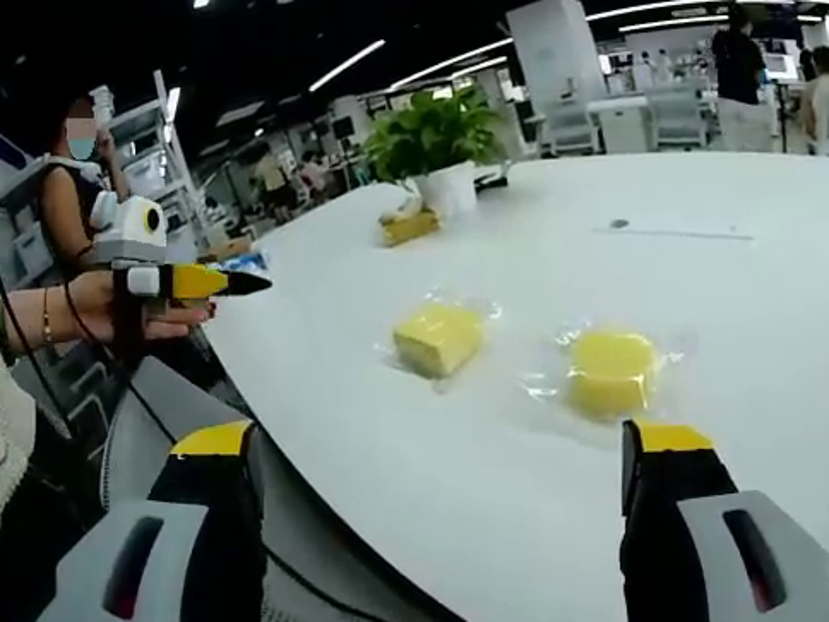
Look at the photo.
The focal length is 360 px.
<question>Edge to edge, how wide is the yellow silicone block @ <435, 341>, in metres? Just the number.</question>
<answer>0.093</answer>
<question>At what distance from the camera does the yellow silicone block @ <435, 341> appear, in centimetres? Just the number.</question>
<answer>37.8</answer>
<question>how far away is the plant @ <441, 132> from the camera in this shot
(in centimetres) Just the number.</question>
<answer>80.5</answer>
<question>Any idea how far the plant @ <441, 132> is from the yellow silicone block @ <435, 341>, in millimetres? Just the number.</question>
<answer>583</answer>
